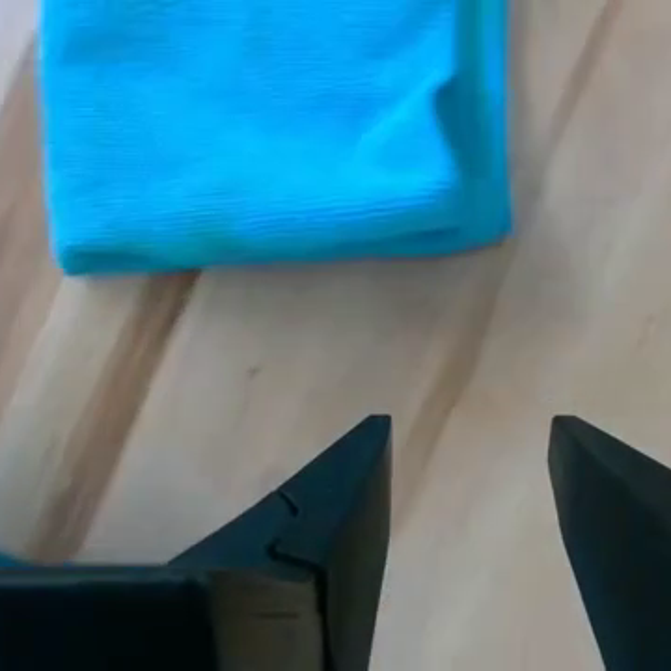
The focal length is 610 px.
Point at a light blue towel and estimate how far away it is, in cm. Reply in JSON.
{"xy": [274, 129], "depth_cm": 19.2}
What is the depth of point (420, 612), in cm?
20.5
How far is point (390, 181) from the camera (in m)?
0.177
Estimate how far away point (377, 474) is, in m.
0.084
